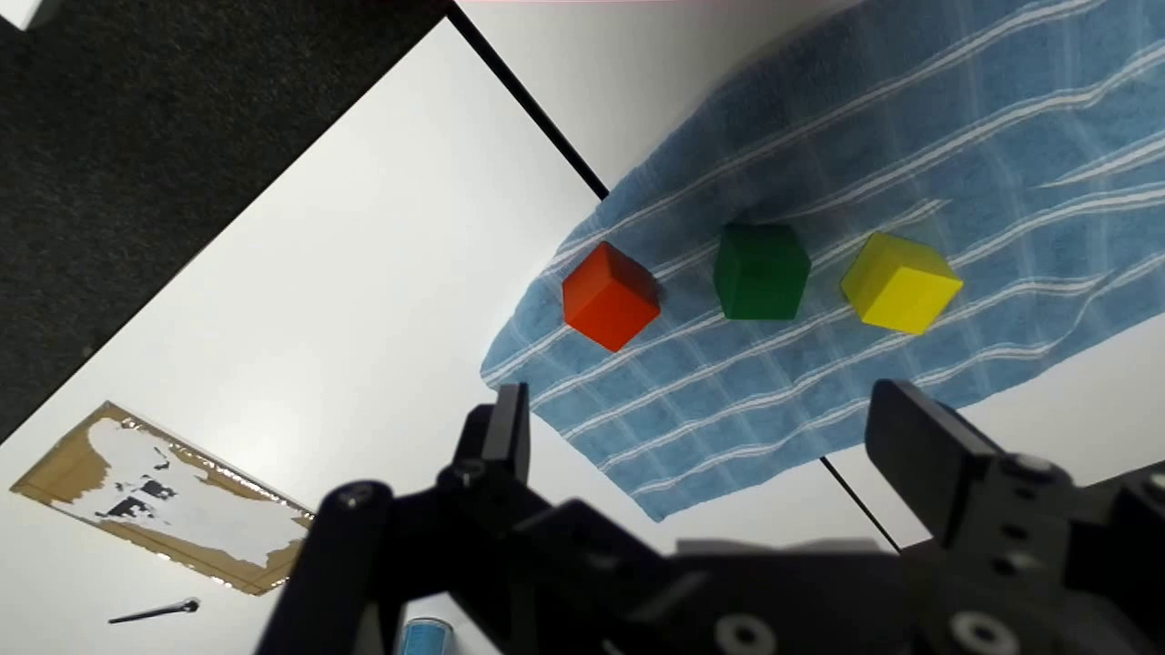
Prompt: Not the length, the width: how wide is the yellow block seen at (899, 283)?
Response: about 6.6 centimeters

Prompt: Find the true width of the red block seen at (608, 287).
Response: about 6.6 centimeters

